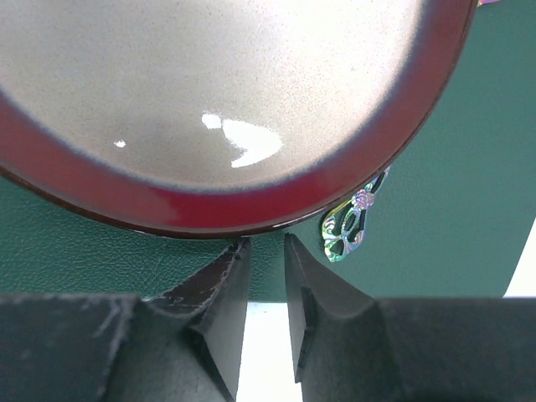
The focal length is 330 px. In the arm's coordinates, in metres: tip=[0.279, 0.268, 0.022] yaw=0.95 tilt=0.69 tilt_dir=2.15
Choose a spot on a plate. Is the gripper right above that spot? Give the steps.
Plate: pixel (188, 117)
Where the gripper would land: (265, 241)
Offset right in the image ≈ -0.032 m
Offset up in the image ≈ 0.055 m
Image right, in the arm's axes = (cos(yaw), sin(yaw)) = (cos(0.95), sin(0.95)) = (0.582, 0.813)
Image up, in the arm's axes = (-sin(yaw), cos(yaw)) = (-0.813, 0.582)
Move = offset right * image right + offset up * image up = -0.032 * (0.582, 0.813) + 0.055 * (-0.813, 0.582) = (-0.063, 0.006) m
Target = tip + move = (0.279, 0.268) + (-0.063, 0.006) = (0.216, 0.274) m
Length of the move = sqrt((-0.063)^2 + 0.006^2) = 0.063 m
Lined up (within 0.02 m)? 0.063 >= 0.02, so no
